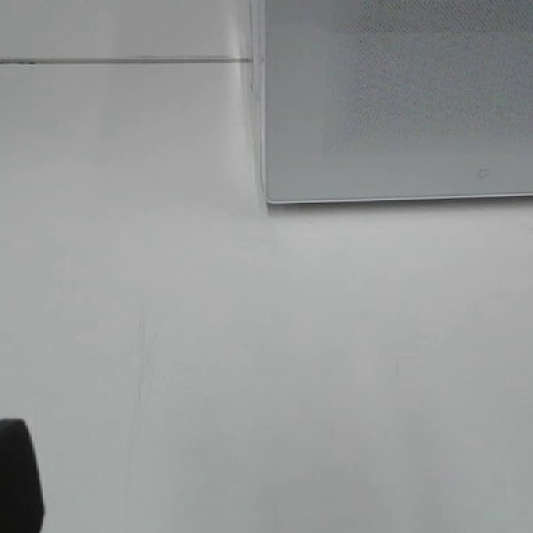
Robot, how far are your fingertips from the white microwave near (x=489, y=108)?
43.0 centimetres
